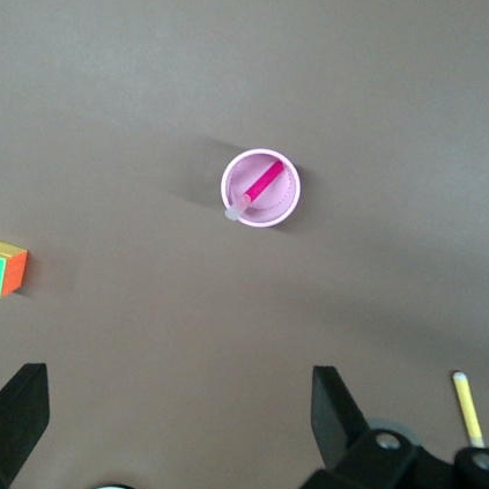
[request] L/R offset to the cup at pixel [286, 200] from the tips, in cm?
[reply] Probably 10.8cm to the right.
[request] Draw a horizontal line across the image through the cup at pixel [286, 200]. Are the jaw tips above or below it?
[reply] In the image, the jaw tips are below the cup at pixel [286, 200].
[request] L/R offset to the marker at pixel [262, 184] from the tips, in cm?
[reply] Probably 7.8cm to the right.
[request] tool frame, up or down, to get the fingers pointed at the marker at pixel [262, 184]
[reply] Go up.
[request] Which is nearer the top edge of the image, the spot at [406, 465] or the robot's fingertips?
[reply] The robot's fingertips are nearer the top of the image than the spot at [406, 465].
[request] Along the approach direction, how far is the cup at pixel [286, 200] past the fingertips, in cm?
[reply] 40.5cm.
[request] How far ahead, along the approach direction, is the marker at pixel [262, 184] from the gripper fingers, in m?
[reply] Approximately 0.399m.
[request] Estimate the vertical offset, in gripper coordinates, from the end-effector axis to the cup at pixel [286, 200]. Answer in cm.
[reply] Move 5.7cm up.
